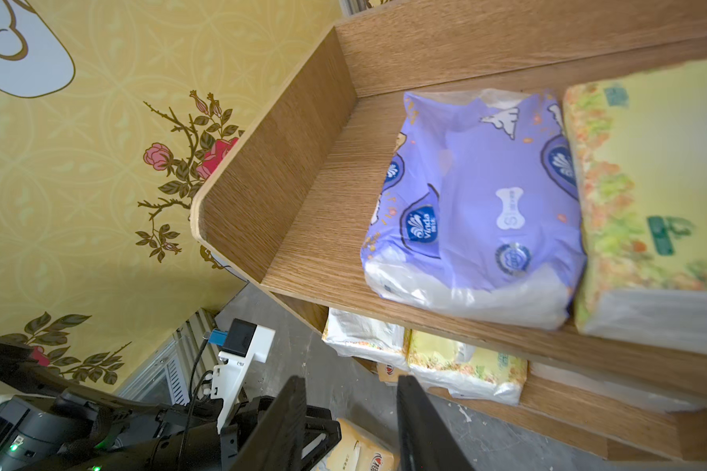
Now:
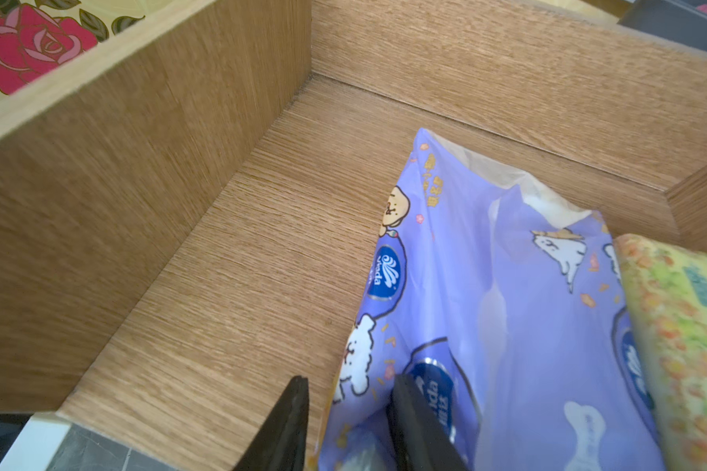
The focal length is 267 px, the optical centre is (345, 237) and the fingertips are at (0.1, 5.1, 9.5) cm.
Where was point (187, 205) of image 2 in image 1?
[297, 188]
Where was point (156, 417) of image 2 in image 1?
[297, 279]
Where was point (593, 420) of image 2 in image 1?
[515, 192]
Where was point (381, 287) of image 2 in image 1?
[386, 178]
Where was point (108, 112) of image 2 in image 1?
[259, 144]
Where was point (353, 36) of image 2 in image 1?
[374, 62]
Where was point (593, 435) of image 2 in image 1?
[514, 198]
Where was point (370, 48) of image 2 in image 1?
[387, 63]
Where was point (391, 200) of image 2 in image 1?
[397, 141]
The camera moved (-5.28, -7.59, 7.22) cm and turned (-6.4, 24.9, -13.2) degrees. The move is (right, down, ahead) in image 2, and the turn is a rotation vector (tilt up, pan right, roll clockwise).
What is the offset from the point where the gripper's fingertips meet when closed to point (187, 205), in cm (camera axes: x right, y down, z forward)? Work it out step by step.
Same point in image 1: (297, 188)
Lens distortion: small
Without the rotation = (297, 188) rotated by (6.4, -24.9, 13.2) degrees = (175, 116)
Parallax in y = 116 - 205 = -89 px
Pixels from centre = 116 - 237 = -121 px
Depth = (focal length · move down - pixels from centre · move ahead) / parallax = (267 · (-7.59) - (-121) · 7.22) / (-89) = (-2026.53 - (-873.62)) / (-89) = -1152.91 / (-89) = 13.0 cm
Right of the camera ≈ -7.8 cm
Down from the camera ≈ -1.4 cm
Offset = (right, down, depth) - fingertips = (-7.8, -1.4, 13.0) - (0.1, 5.1, 9.5) = (-7.9, -6.5, 3.5) cm
Would the fingertips close on that exact spot? no
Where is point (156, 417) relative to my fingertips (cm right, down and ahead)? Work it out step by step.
Same point in image 1: (297, 279)
Lens distortion: small
Without the rotation = (297, 279) rotated by (6.4, -24.9, 13.2) degrees = (153, 224)
Parallax in y = 224 - 417 = -193 px
Pixels from centre = 224 - 237 = -13 px
Depth = (focal length · move down - pixels from centre · move ahead) / parallax = (267 · (-7.59) - (-13) · 7.22) / (-193) = (-2026.53 - (-93.86)) / (-193) = -1932.67 / (-193) = 10.0 cm
Right of the camera ≈ -7.1 cm
Down from the camera ≈ 6.3 cm
Offset = (right, down, depth) - fingertips = (-7.1, 6.3, 10.0) - (0.1, 5.1, 9.5) = (-7.2, 1.2, 0.5) cm
Would the fingertips close on that exact spot? no
